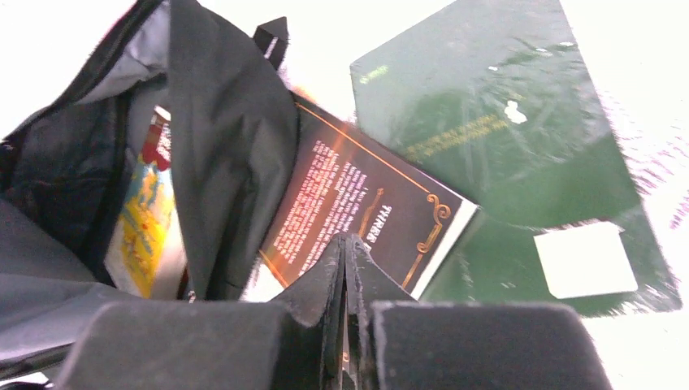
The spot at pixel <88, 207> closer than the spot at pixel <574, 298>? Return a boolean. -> false
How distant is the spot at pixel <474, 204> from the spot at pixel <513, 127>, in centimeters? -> 5.1
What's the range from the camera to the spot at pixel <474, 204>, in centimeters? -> 20.8
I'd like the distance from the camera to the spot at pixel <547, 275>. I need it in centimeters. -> 18.4
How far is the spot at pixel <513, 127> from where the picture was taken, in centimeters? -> 20.7
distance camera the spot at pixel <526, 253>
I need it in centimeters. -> 19.2
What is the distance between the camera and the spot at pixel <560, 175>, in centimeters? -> 18.9
